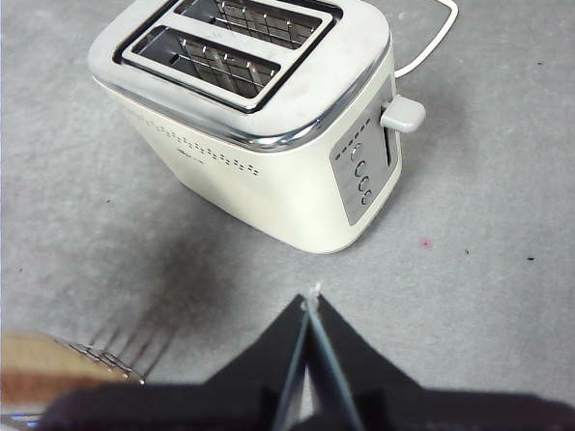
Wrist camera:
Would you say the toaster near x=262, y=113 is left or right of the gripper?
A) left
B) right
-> A
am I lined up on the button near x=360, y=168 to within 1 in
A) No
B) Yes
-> A
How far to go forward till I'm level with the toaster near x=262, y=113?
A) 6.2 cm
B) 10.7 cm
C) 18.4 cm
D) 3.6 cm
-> C
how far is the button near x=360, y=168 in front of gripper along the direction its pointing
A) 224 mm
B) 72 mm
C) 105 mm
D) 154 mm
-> A
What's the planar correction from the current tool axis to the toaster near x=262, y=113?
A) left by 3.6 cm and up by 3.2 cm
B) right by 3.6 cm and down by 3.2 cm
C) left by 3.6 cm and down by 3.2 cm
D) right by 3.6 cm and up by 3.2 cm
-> A
